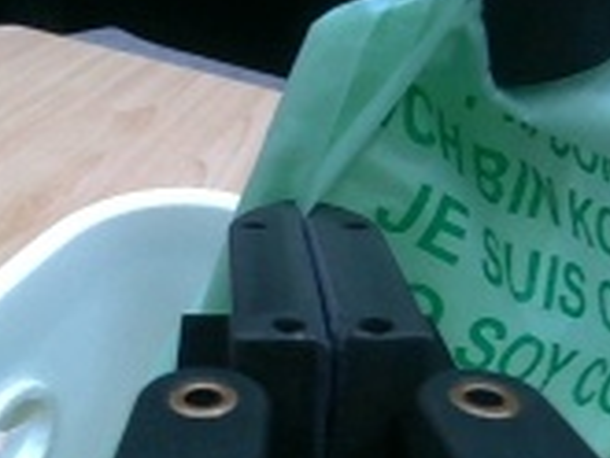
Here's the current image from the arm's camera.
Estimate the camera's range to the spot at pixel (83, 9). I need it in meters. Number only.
1.534

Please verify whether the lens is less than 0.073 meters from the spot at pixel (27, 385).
no

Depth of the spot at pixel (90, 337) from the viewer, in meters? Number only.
0.185

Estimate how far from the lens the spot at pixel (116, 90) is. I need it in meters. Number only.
0.552

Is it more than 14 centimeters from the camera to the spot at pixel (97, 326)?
yes

